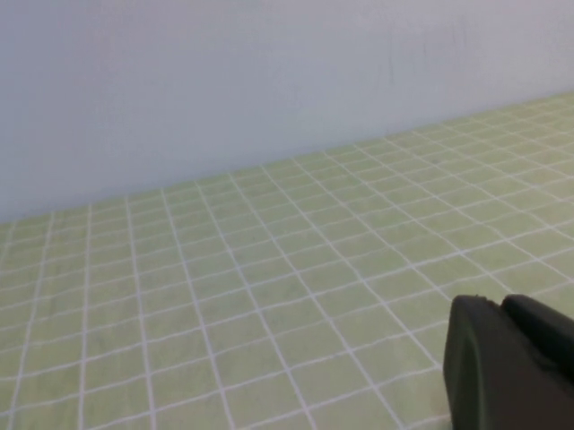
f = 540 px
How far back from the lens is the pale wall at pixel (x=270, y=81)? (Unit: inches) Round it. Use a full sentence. Relative to the camera, the pale wall at pixel (x=270, y=81) sits at a depth of 30 in.
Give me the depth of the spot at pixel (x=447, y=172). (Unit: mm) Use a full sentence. The depth of the spot at pixel (x=447, y=172) is 687 mm.
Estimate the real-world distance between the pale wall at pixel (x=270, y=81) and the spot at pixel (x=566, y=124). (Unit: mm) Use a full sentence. The vector from the pale wall at pixel (x=270, y=81) to the spot at pixel (x=566, y=124) has a length of 430 mm.
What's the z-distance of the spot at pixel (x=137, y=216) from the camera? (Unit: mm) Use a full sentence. In camera coordinates, the spot at pixel (x=137, y=216) has a depth of 698 mm.
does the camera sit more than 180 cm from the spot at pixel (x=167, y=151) No.
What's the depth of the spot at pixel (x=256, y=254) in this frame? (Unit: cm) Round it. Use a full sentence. The spot at pixel (x=256, y=254) has a depth from the camera of 56 cm.
